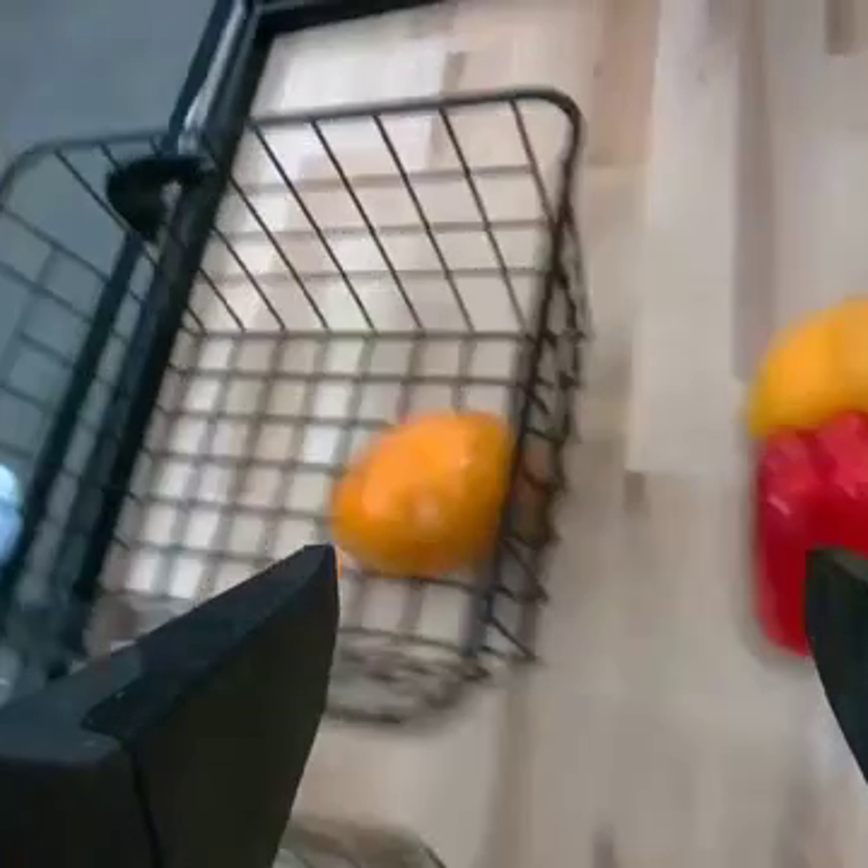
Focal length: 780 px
**Question:** the depth at the orange fruit @ (418,493)? Use centimetres. Round it.
**Answer:** 30 centimetres

**Question:** How far do the fingertips need to slide left or right to match up with the orange fruit @ (418,493)? Use centimetres. Round it.
**Answer:** 4 centimetres left

